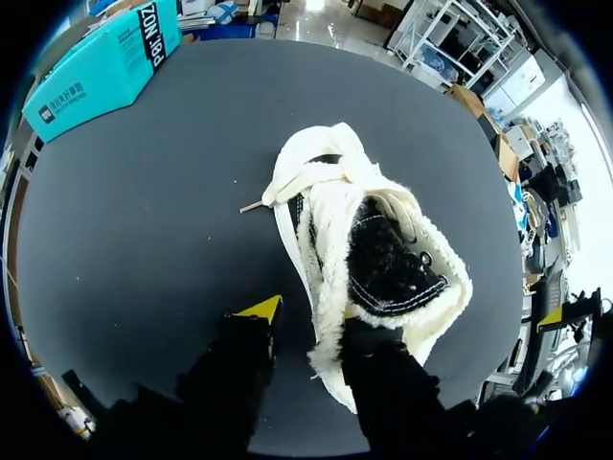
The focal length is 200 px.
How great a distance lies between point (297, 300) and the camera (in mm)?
162

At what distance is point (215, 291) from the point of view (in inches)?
5.83

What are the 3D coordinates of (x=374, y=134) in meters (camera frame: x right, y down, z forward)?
(0.087, -0.118, 0.237)

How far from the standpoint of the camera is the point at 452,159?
0.898ft

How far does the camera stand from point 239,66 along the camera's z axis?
0.232 metres

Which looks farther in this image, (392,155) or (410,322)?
(392,155)

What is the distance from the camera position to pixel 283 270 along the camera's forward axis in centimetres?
16.6

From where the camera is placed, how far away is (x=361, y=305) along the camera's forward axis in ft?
0.257

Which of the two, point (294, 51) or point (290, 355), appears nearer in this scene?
point (290, 355)

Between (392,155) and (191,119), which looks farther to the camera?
(392,155)

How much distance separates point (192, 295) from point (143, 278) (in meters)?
0.054

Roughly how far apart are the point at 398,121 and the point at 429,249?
253 millimetres

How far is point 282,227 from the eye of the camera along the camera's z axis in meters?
0.168

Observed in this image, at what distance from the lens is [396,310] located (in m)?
0.071

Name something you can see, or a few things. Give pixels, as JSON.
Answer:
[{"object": "teal shoebox", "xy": [101, 67]}]

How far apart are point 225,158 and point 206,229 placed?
0.074 m

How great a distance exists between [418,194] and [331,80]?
8.45 inches

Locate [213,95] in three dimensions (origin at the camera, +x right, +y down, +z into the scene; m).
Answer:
(-0.125, -0.170, 0.204)
